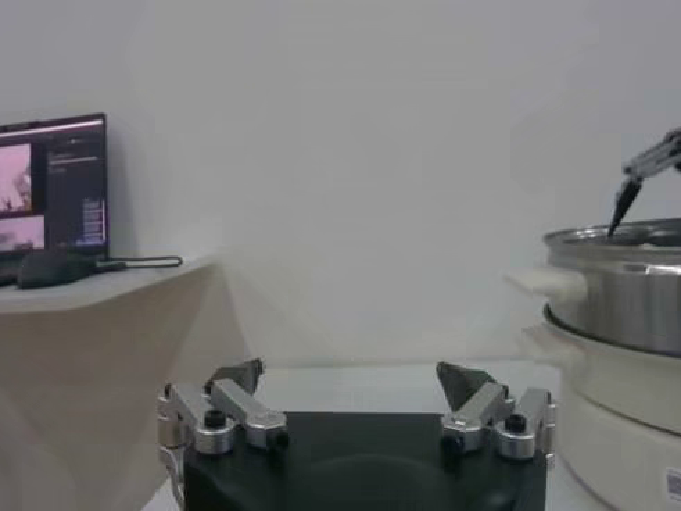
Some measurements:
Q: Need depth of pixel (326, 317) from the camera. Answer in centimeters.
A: 78 cm.
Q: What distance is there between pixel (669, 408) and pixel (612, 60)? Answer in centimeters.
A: 56 cm.
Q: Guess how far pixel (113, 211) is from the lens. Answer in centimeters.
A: 83 cm.
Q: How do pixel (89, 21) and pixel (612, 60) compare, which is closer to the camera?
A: Pixel (612, 60).
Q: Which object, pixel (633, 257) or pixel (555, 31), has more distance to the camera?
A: Pixel (555, 31).
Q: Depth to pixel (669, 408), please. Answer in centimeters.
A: 32 cm.
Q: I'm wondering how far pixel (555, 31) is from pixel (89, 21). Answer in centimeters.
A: 79 cm.
